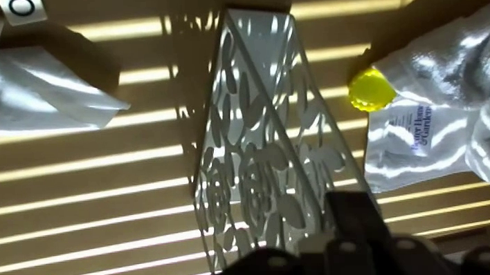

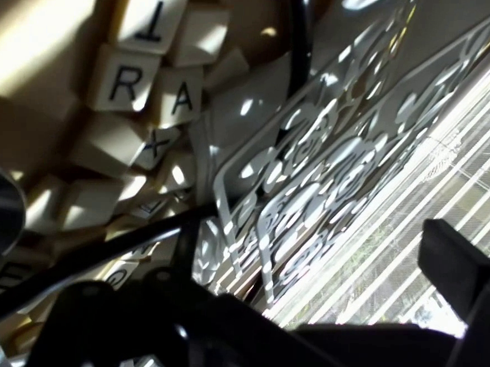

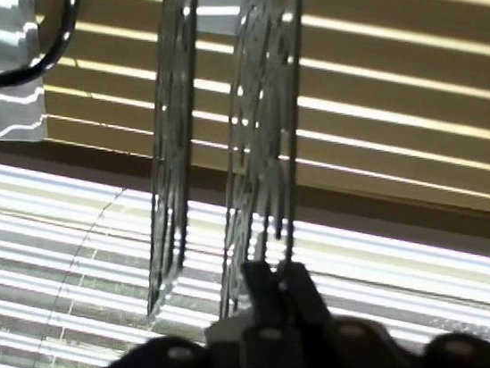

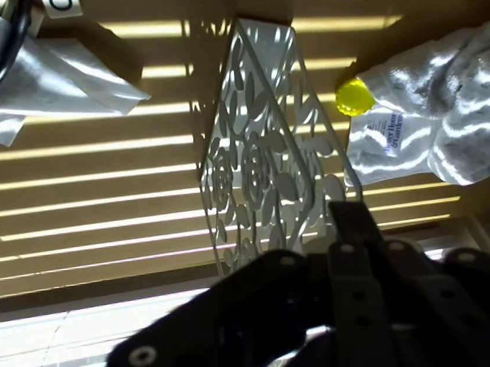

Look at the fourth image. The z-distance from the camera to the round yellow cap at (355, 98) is 33.5 cm.
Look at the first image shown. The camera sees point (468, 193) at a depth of 45.2 cm.
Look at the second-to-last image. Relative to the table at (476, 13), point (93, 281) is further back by 13.3 cm.
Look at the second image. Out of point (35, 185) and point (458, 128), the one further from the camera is point (458, 128).
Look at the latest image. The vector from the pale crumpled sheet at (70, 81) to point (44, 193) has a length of 12.6 cm.
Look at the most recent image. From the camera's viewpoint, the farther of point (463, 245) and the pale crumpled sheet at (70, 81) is point (463, 245).
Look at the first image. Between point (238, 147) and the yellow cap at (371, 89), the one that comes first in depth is point (238, 147).
